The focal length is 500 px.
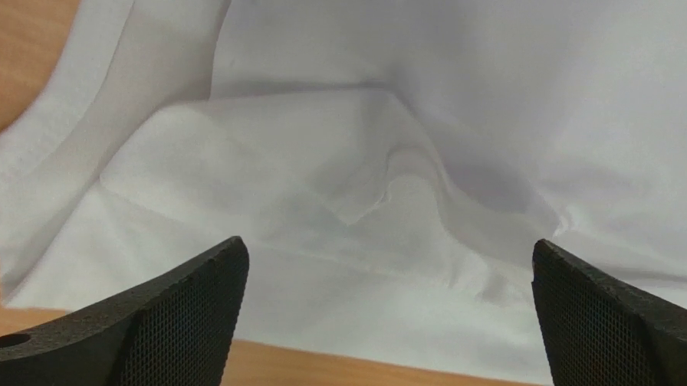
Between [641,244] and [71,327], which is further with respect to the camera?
[641,244]

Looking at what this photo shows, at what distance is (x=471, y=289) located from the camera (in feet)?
0.860

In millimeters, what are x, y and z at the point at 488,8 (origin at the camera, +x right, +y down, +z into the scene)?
(56, -71, 185)

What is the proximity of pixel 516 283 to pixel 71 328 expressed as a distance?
23.0cm

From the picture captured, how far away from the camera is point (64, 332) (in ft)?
0.276

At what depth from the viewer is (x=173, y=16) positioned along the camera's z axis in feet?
0.560

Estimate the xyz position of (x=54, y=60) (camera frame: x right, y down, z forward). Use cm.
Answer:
(-9.5, -4.4, 17.2)

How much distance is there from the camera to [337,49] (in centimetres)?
18.5

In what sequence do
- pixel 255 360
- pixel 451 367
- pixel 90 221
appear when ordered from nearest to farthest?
pixel 90 221 < pixel 255 360 < pixel 451 367

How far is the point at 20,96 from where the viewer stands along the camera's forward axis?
0.177 m

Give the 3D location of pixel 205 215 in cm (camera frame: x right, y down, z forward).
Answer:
(-5.6, 0.9, 21.2)

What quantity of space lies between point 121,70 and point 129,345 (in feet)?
0.393

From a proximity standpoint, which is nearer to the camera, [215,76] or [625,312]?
[625,312]

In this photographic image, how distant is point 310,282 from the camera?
24.0 centimetres

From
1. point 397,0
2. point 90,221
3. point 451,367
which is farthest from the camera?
point 451,367

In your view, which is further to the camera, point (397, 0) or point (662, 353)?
point (397, 0)

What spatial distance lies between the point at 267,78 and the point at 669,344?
6.03 inches

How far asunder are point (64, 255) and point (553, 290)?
0.614 feet

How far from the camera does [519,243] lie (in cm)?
25.1

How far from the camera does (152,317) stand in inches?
3.73

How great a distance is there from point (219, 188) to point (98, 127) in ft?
0.157

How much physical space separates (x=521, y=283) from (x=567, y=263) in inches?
6.28

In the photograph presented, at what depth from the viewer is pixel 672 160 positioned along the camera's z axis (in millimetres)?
240
